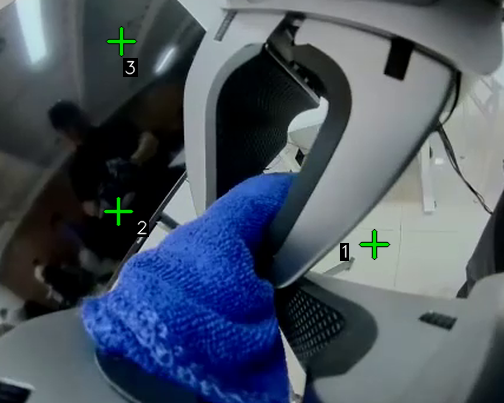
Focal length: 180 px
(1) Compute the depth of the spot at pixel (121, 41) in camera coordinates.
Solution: 26.0 cm.
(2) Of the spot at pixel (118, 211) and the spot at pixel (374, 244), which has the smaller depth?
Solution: The spot at pixel (118, 211).
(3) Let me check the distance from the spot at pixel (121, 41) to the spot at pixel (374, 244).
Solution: 140.7 cm.
